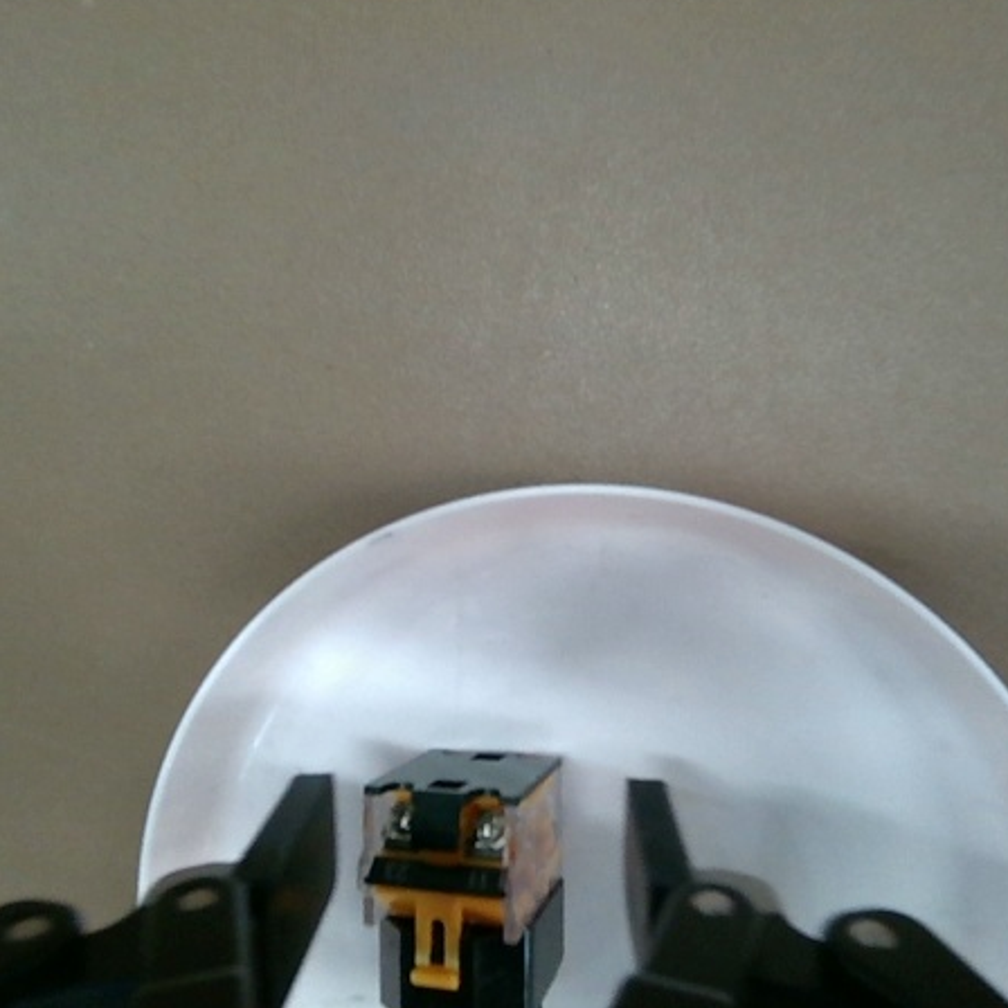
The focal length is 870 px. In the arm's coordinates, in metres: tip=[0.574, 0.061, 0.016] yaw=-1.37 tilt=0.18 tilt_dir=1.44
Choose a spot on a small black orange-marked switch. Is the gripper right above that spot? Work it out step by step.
Small black orange-marked switch: at (464, 867)
Spot straight below the gripper: (483, 826)
Error right in the picture: about 0.001 m
Error up in the picture: about 0.001 m
Picture right, in the arm's axes = (cos(yaw), sin(yaw)) = (cos(-1.37), sin(-1.37)) = (0.199, -0.980)
Picture up, in the arm's axes = (-sin(yaw), cos(yaw)) = (0.980, 0.199)
Move = error right * picture right + error up * picture up = 0.001 * (0.199, -0.980) + 0.001 * (0.980, 0.199) = (0.001, -0.001) m
Target = tip + move = (0.574, 0.061) + (0.001, -0.001) = (0.575, 0.060) m
Distance to move = sqrt(0.001^2 + (-0.001)^2) = 0.001 m
Lined up (within 0.02 m)? 0.001 < 0.02, so yes
